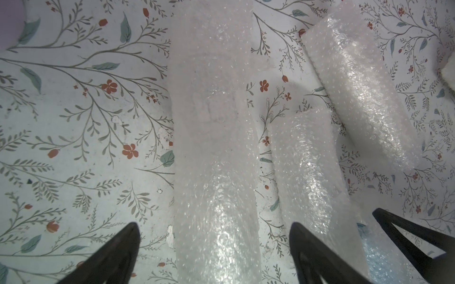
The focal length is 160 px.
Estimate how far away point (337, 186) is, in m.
0.190
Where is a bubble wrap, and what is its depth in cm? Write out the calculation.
Location: (340, 45)
Opposite edges: (326, 16), (402, 170)
Apparent span = √((402 − 326)² + (170 − 16)²) = 172 px
Actual span ≈ 24.5 cm
Distance = focal length × actual span / apparent span = 160 × 24.5 / 172 = 22.8 cm
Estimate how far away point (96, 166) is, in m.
0.193
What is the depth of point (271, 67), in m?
0.242
